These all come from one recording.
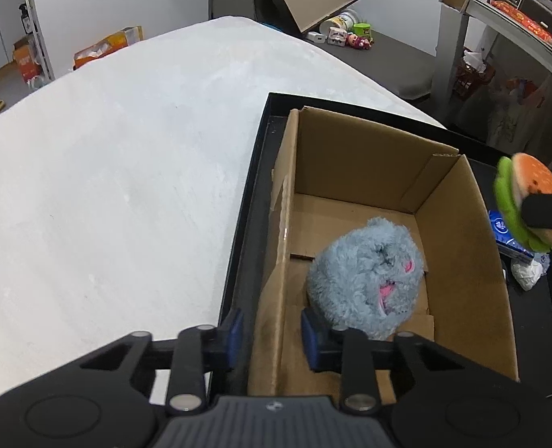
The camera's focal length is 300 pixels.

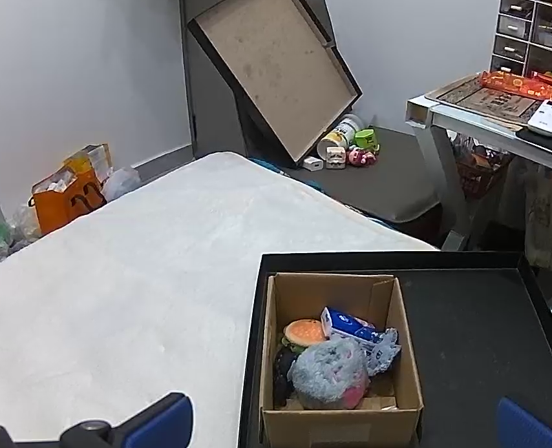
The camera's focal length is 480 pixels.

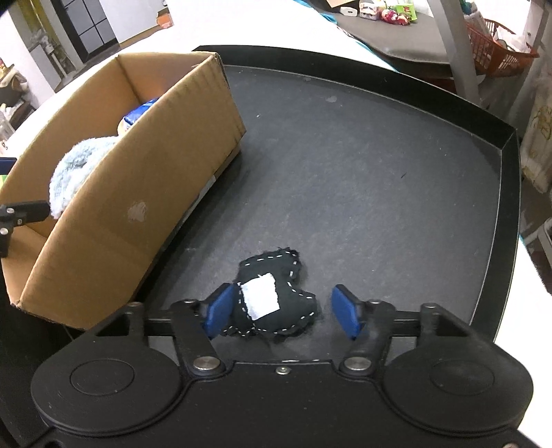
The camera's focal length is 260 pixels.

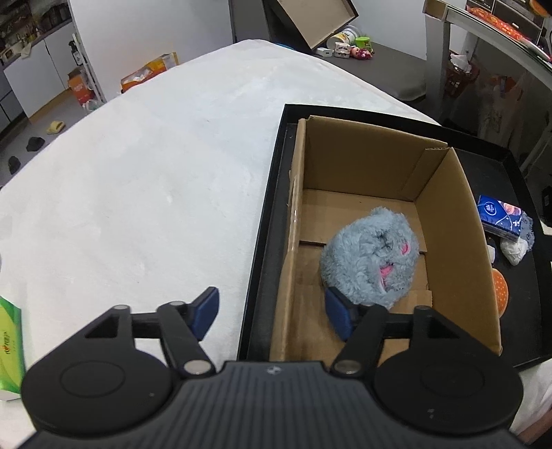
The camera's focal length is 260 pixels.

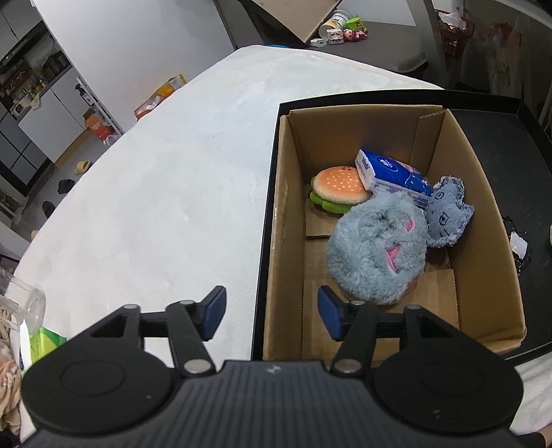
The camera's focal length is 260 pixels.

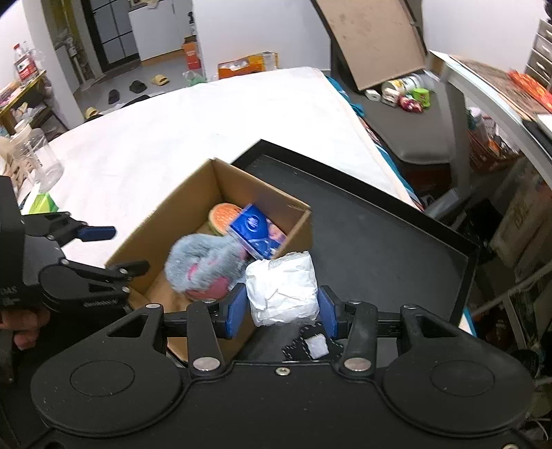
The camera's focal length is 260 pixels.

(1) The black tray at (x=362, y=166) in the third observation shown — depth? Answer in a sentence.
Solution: The camera is separated from the black tray at (x=362, y=166) in the third observation shown by 0.196 m.
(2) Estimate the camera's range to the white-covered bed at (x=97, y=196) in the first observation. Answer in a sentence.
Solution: Along the camera's viewing axis, the white-covered bed at (x=97, y=196) in the first observation is 0.272 m out.
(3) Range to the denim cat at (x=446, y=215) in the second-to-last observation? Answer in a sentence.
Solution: The denim cat at (x=446, y=215) in the second-to-last observation sits 0.161 m from the camera.
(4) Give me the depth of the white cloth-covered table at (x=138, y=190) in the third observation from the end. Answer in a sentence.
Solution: From where the picture was taken, the white cloth-covered table at (x=138, y=190) in the third observation from the end is about 0.307 m away.
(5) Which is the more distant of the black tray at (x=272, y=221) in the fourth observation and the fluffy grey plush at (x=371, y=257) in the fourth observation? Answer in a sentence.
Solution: Between the black tray at (x=272, y=221) in the fourth observation and the fluffy grey plush at (x=371, y=257) in the fourth observation, the greater distance from the camera belongs to the black tray.
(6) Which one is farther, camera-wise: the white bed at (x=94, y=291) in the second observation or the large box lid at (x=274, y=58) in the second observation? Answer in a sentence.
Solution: Depth comparison of the white bed at (x=94, y=291) in the second observation and the large box lid at (x=274, y=58) in the second observation: the farther is the large box lid.
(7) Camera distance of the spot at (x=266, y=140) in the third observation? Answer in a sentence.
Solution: Judging by eye, the spot at (x=266, y=140) in the third observation is 0.223 m from the camera.
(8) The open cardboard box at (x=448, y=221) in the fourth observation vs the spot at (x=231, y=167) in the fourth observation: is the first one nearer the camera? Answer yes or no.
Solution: yes
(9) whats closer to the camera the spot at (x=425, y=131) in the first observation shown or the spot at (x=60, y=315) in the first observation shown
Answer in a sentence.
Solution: Between the spot at (x=425, y=131) in the first observation shown and the spot at (x=60, y=315) in the first observation shown, the one that comes first in depth is the spot at (x=60, y=315) in the first observation shown.
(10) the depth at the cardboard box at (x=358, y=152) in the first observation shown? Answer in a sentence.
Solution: Along the camera's viewing axis, the cardboard box at (x=358, y=152) in the first observation shown is 0.237 m out.
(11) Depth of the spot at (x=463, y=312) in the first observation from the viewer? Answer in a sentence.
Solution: The spot at (x=463, y=312) in the first observation appears at a camera distance of 0.183 m.
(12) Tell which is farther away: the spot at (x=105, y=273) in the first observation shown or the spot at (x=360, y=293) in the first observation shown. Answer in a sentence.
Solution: When the spot at (x=105, y=273) in the first observation shown and the spot at (x=360, y=293) in the first observation shown are compared by camera distance, the farther is the spot at (x=105, y=273) in the first observation shown.
